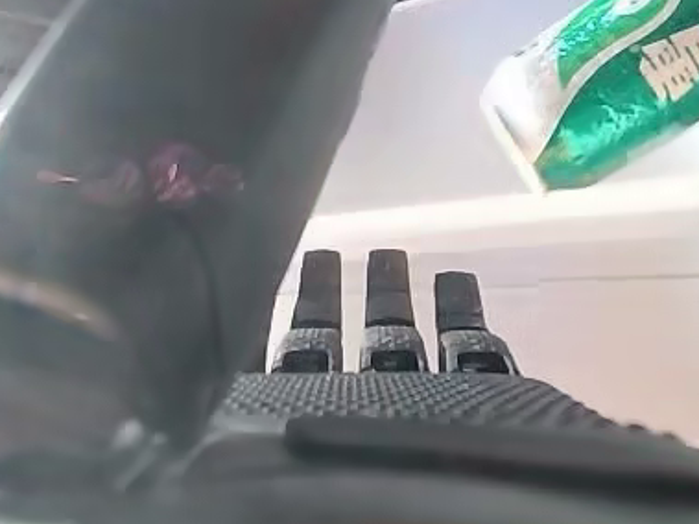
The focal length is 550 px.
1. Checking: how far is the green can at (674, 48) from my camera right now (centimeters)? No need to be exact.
20 cm.
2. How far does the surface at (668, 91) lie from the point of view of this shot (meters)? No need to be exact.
0.21 m.
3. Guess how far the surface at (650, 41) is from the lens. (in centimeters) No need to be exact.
20 cm.
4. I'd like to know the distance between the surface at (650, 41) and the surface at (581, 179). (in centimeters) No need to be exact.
5 cm.
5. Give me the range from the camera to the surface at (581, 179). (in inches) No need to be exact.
9 in.
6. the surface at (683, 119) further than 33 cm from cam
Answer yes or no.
No.
